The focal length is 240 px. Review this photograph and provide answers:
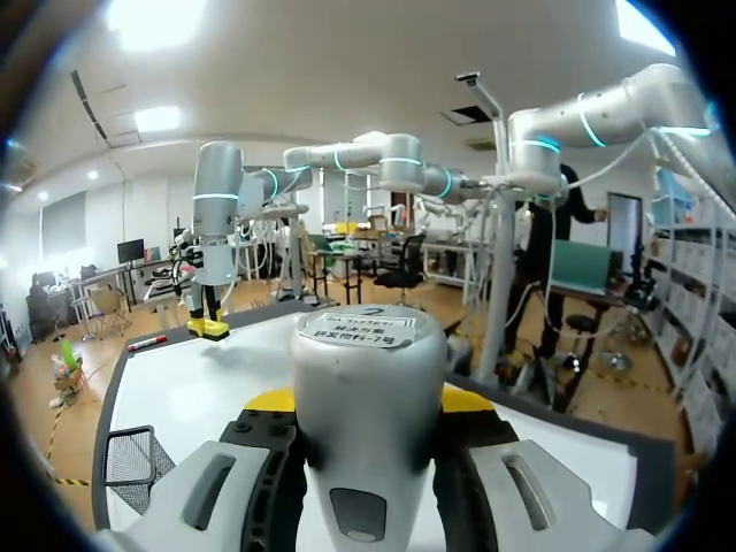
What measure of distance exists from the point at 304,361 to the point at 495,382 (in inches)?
48.93

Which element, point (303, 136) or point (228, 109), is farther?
point (303, 136)

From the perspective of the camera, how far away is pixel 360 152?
0.676 m

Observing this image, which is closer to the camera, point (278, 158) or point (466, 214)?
point (466, 214)

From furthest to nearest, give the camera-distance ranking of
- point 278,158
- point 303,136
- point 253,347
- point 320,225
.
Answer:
point 320,225, point 278,158, point 303,136, point 253,347

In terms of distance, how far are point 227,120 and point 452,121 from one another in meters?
3.219

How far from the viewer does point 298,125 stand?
3.022 meters

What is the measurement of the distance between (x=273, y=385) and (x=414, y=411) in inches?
15.84

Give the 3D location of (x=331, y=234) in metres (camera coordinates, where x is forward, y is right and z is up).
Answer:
(4.946, -0.881, 1.058)

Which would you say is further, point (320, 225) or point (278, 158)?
point (320, 225)

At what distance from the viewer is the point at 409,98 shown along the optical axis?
2.328 meters

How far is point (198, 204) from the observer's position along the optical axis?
35.2cm

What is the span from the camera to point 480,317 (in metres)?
2.557

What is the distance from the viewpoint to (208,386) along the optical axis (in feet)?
1.158

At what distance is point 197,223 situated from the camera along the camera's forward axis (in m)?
0.360

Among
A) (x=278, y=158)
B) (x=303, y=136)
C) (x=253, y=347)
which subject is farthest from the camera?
(x=278, y=158)

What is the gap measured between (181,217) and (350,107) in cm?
375.0

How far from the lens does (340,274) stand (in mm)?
4334

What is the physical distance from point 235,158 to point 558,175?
664 mm

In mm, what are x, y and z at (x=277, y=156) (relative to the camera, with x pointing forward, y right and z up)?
(4176, -1954, 2595)

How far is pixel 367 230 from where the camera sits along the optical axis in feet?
14.880

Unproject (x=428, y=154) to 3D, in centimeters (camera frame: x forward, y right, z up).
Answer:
(452.8, 114.1, 274.6)

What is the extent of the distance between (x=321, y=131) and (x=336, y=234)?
2150 millimetres
